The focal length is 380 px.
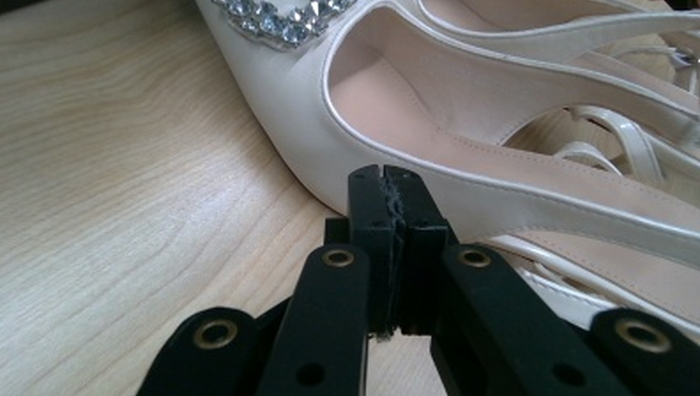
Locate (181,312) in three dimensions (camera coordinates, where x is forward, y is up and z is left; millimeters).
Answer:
(119, -36, 53)

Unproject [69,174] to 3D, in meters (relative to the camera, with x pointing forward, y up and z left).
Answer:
(0.120, 0.008, 0.090)

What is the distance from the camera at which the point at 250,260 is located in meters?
0.133

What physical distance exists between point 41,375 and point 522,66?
0.178m

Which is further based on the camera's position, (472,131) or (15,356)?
(472,131)

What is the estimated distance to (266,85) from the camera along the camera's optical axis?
5.15 inches

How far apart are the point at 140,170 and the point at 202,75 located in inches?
1.87

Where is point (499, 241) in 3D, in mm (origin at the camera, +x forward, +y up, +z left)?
(109, -12, -42)

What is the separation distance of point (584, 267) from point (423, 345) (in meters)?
0.064

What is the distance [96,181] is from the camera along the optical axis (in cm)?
12.2

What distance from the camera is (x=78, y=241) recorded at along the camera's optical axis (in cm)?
11.4

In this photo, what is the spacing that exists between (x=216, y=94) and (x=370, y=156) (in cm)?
7.3

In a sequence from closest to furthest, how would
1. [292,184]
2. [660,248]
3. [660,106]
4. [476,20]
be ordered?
1. [660,248]
2. [660,106]
3. [292,184]
4. [476,20]

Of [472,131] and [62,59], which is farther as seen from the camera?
[472,131]

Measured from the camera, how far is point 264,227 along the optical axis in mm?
139

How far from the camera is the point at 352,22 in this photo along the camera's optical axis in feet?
0.424

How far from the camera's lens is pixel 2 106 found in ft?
0.390

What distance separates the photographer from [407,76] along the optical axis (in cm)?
17.1

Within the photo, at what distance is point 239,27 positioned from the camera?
127 mm

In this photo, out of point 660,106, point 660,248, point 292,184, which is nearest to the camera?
point 660,248

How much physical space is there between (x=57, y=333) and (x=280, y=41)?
10.8cm

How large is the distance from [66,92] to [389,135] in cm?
12.0

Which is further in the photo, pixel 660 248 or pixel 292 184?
pixel 292 184
